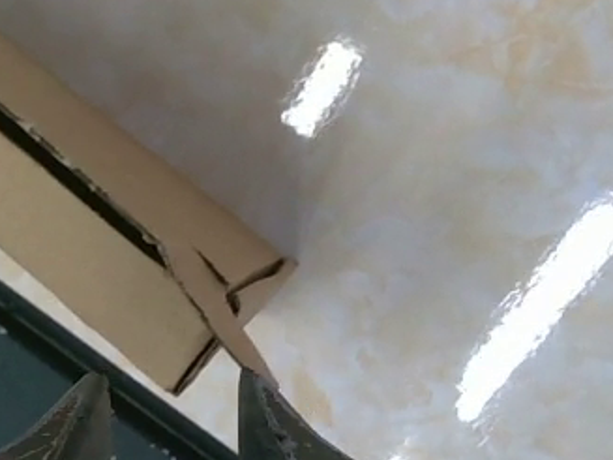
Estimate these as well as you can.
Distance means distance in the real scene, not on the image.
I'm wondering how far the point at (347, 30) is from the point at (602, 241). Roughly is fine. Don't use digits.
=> Five inches
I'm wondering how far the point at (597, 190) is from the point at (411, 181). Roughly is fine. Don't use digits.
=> Three inches
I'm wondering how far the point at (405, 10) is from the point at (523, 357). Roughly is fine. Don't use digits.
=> Six inches
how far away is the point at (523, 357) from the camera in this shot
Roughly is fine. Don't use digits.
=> Twelve inches
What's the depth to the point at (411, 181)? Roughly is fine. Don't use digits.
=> Twelve inches
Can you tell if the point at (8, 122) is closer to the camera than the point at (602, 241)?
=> Yes
